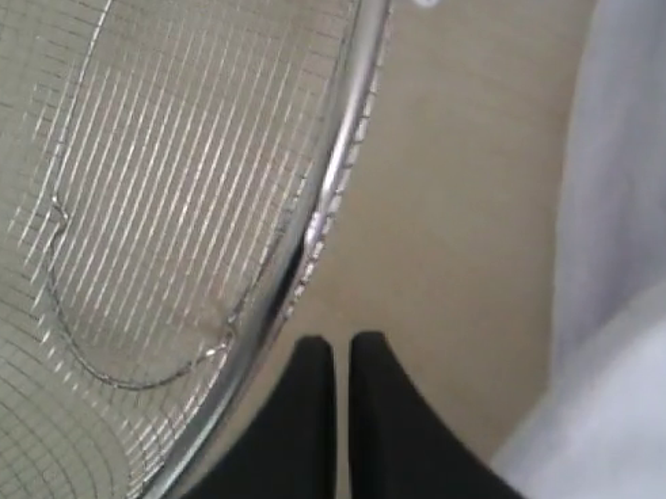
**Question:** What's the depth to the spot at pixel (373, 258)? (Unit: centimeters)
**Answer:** 20.7cm

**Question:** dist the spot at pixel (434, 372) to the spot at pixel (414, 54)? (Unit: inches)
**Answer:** 3.8in

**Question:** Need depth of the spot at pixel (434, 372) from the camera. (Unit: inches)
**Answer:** 7.6in

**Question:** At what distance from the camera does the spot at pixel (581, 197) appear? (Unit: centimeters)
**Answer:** 17.0cm

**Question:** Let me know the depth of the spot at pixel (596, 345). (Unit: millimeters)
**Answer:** 162mm

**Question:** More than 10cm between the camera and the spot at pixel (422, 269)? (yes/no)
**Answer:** yes

